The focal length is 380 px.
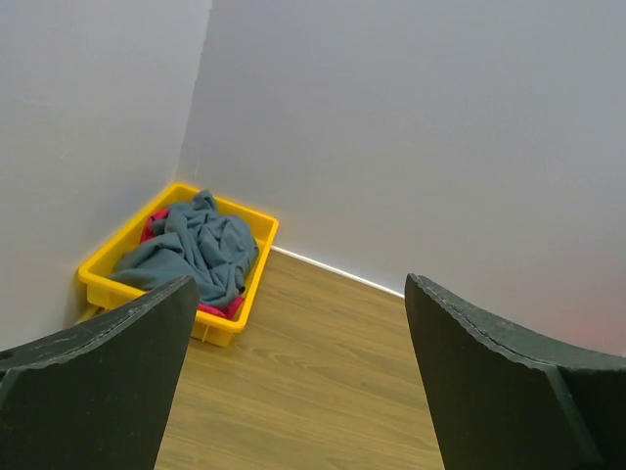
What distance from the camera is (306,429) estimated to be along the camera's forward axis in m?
0.522

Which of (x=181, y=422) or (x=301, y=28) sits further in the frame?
(x=301, y=28)

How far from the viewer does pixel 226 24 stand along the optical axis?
26.72 inches

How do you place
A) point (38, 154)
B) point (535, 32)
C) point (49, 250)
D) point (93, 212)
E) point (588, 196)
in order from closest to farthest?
1. point (38, 154)
2. point (49, 250)
3. point (93, 212)
4. point (535, 32)
5. point (588, 196)

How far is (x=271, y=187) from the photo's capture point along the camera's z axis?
0.836 m

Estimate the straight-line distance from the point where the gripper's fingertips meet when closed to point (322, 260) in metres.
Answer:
0.766

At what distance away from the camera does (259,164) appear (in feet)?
2.663

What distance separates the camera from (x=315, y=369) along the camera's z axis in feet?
2.020

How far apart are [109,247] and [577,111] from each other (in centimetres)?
85.6

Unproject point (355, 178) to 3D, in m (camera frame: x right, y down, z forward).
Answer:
(0.084, -0.130, 0.809)

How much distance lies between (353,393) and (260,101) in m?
0.557

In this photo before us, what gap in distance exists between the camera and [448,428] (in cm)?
10.4

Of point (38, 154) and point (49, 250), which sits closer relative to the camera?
point (38, 154)

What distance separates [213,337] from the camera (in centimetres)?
57.0

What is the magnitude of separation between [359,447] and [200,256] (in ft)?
1.262

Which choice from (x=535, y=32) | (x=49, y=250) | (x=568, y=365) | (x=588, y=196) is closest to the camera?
(x=568, y=365)

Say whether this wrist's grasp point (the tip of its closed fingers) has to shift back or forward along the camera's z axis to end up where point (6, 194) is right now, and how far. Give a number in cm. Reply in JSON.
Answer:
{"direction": "forward", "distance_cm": 19.8}

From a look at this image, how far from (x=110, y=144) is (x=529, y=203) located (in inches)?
30.94

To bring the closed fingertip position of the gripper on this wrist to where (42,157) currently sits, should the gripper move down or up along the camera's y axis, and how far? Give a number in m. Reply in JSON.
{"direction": "up", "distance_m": 0.099}

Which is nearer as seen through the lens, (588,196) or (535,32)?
(535,32)

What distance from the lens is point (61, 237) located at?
465 millimetres

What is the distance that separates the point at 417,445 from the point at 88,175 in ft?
1.933

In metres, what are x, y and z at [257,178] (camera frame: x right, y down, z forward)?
(-0.125, -0.133, 0.828)

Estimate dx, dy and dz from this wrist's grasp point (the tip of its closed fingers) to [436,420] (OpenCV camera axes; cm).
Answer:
(4.2, 3.8, -3.6)

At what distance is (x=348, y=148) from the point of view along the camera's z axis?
2.555ft

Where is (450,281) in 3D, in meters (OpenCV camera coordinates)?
(0.322, 0.098, 0.914)

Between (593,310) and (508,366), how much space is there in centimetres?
107.9
